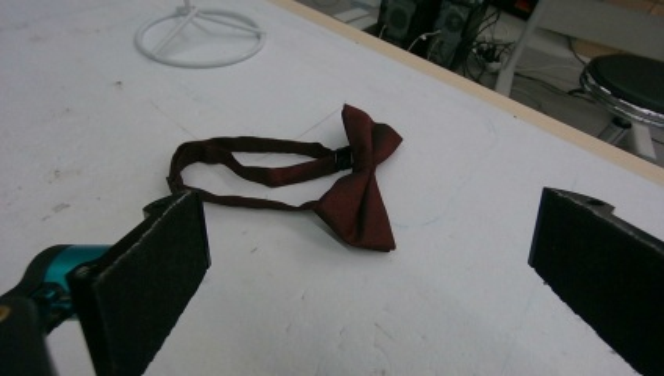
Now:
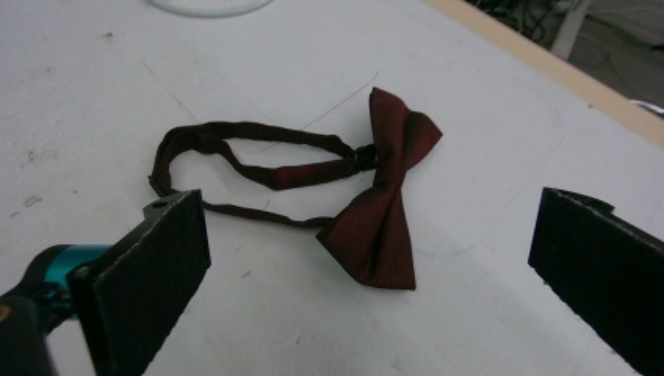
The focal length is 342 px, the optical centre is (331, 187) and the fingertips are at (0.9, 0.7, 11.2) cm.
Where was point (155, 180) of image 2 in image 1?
[173, 180]
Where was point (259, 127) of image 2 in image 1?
[254, 140]
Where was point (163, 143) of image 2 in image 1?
[176, 154]
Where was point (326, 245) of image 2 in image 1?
[320, 212]
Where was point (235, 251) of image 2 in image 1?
[242, 234]
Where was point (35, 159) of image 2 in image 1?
[61, 176]
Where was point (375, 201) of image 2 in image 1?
[354, 181]
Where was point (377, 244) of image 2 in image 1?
[360, 213]
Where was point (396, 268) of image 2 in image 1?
[378, 231]
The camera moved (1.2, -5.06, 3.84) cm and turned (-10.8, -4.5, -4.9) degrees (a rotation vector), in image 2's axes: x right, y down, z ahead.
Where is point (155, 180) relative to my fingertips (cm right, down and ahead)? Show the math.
In image 1: (173, 180)
Lens distortion: small
Corrected for the turn = (173, 180) rotated by (10.8, 4.5, 4.9) degrees = (205, 103)
Disparity in y = 103 - 180 = -77 px
Pixels from centre = 103 - 187 = -84 px
Depth = (focal length * move down - pixels from centre * move ahead) / disparity = (342 * (-5.06) - (-84) * 3.84) / (-77) = (-1730.52 - (-322.56)) / (-77) = -1407.96 / (-77) = 18.3 cm
Right of the camera = (x - centre x) * depth / focal length = (155 - 331) * 18.3 / 342 = -9.4 cm
Down from the camera = (y - centre y) * depth / focal length = (180 - 187) * 18.3 / 342 = -0.4 cm
From the fingertips = (right, down, depth) - fingertips = (-9.4, -0.4, 18.3) - (0.9, 0.7, 11.2) = (-10.3, -1.1, 7.1) cm
Would the fingertips close on that exact spot? no
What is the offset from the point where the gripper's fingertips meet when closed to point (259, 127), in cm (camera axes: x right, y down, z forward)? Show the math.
In image 1: (254, 140)
Lens distortion: small
Corrected for the turn = (254, 140) rotated by (10.8, 4.5, 4.9) degrees = (286, 67)
Disparity in y = 67 - 127 = -60 px
Pixels from centre = 67 - 187 = -120 px
Depth = (focal length * move down - pixels from centre * move ahead) / disparity = (342 * (-5.06) - (-120) * 3.84) / (-60) = (-1730.52 - (-460.8)) / (-60) = -1269.72 / (-60) = 21.2 cm
Right of the camera = (x - centre x) * depth / focal length = (259 - 331) * 21.2 / 342 = -4.5 cm
Down from the camera = (y - centre y) * depth / focal length = (127 - 187) * 21.2 / 342 = -3.7 cm
From the fingertips = (right, down, depth) - fingertips = (-4.5, -3.7, 21.2) - (0.9, 0.7, 11.2) = (-5.4, -4.4, 10.0) cm
Would the fingertips close on that exact spot? no
